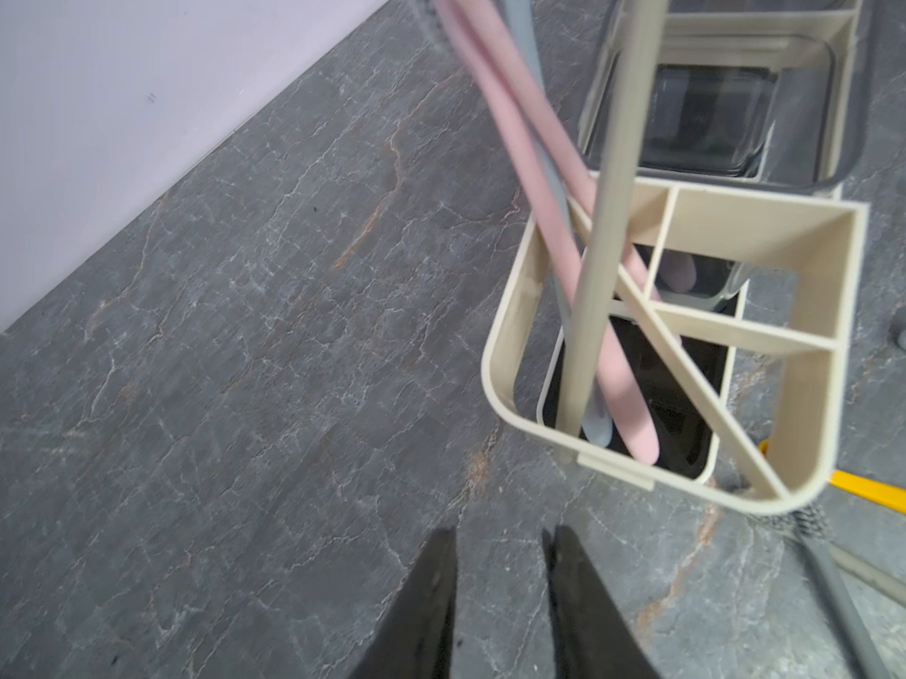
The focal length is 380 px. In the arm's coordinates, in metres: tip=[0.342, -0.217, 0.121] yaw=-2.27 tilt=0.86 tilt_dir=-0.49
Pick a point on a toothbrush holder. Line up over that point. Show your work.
Toothbrush holder: pixel (816, 382)
Spot straight below the gripper: (545, 519)
Error right in the image: about 0.077 m
Error up in the image: about 0.035 m
Image right, in the arm's axes = (cos(yaw), sin(yaw)) = (cos(-2.27), sin(-2.27)) = (-0.644, -0.765)
Image up, in the arm's axes = (-sin(yaw), cos(yaw)) = (0.765, -0.644)
Move = error right * image right + error up * image up = 0.077 * (-0.644, -0.765) + 0.035 * (0.765, -0.644) = (-0.023, -0.081) m
Goal = tip + move = (0.342, -0.217) + (-0.023, -0.081) = (0.319, -0.298) m
Distance to move = sqrt((-0.023)^2 + (-0.081)^2) = 0.084 m
Lined up before the move (within 0.02 m)? 0.084 >= 0.02, so no
